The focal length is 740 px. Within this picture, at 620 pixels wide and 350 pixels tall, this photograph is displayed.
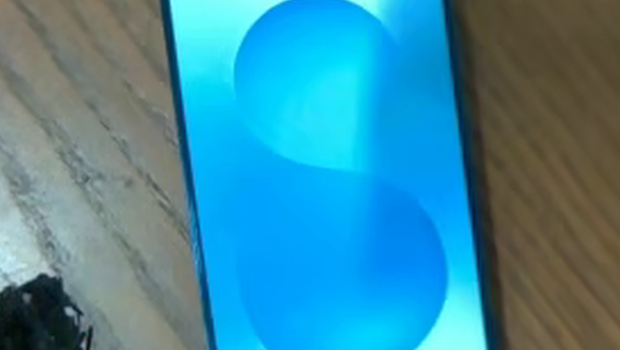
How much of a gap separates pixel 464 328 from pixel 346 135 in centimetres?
6.4

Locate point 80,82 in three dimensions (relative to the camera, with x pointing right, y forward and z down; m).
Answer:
(-0.061, 0.209, -0.025)

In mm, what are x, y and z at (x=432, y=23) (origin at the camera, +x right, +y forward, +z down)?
(34, 199, -42)

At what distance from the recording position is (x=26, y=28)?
20.7cm

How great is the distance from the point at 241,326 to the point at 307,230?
31 mm

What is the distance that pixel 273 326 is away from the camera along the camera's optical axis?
209 mm

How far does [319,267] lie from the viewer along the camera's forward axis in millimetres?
207

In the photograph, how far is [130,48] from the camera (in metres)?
0.21

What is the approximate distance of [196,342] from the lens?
21.7cm

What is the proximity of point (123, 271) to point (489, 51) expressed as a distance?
119 millimetres

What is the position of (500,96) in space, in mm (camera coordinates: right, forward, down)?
(56, 210, -23)

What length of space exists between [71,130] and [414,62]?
0.09 meters

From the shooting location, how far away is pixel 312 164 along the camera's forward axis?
204 millimetres

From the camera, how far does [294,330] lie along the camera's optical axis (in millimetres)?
209

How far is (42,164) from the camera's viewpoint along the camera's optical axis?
21.1cm

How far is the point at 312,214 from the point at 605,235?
0.290 ft

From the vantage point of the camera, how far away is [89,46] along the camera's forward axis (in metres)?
0.21

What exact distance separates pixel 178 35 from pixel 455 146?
0.263ft
